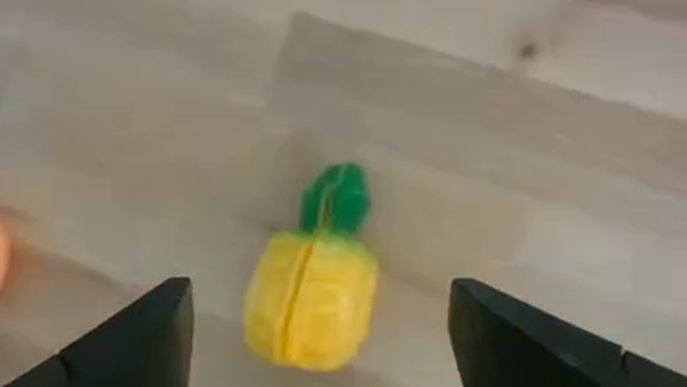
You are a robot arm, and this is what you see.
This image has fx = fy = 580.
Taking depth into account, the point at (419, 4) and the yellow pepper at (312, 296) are 12 cm apart.
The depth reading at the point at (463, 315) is 10 cm.
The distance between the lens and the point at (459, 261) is 24 cm.
